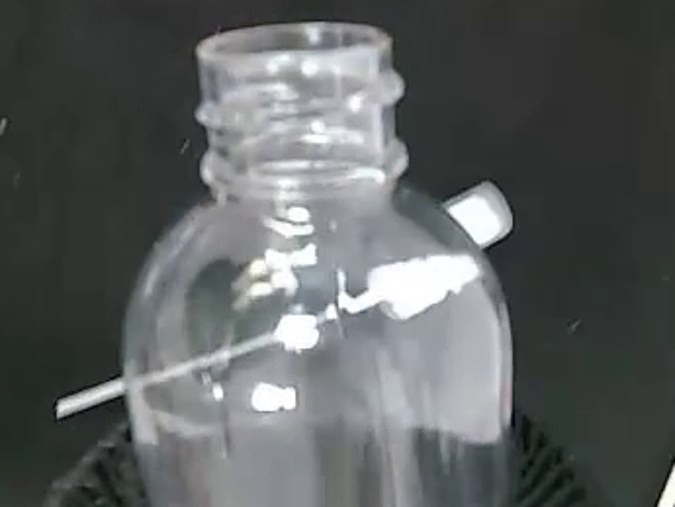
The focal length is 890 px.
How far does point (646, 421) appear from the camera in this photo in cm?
30.7

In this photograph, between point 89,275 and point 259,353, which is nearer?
point 259,353

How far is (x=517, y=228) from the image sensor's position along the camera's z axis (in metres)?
0.278

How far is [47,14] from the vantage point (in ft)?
0.764

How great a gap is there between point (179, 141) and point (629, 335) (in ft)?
0.531

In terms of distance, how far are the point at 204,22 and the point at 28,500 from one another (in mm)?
144

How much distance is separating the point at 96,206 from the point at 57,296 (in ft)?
0.090

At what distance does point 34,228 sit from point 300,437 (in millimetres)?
166

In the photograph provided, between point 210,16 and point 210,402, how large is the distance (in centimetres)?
16.5

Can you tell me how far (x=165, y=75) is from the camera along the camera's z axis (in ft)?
0.797

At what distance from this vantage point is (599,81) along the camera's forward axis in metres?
0.275

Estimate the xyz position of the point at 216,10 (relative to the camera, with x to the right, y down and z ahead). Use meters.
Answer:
(-0.032, -0.064, 0.243)

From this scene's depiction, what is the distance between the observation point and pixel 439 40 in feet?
0.853

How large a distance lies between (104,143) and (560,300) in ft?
0.489

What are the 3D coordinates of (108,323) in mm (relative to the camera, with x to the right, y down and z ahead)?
(-65, 20, 253)

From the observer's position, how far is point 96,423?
25.9cm

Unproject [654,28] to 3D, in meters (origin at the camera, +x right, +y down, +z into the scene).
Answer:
(0.098, -0.070, 0.277)

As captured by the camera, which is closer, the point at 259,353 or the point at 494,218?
the point at 259,353

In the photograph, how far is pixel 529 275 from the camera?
28.3 cm

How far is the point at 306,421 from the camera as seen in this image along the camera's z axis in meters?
0.097

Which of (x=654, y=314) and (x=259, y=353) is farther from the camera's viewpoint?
(x=654, y=314)
